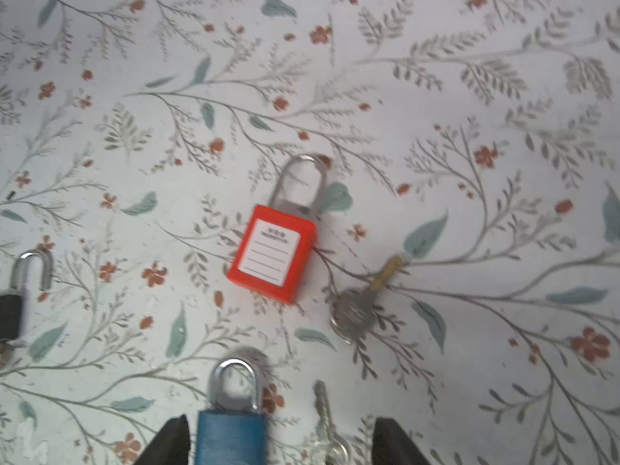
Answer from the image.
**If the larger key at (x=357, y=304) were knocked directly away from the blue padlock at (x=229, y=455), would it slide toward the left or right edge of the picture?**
Right.

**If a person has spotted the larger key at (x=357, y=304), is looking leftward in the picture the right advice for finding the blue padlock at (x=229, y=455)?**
Yes.

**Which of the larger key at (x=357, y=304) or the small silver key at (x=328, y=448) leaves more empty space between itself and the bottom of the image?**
The larger key.

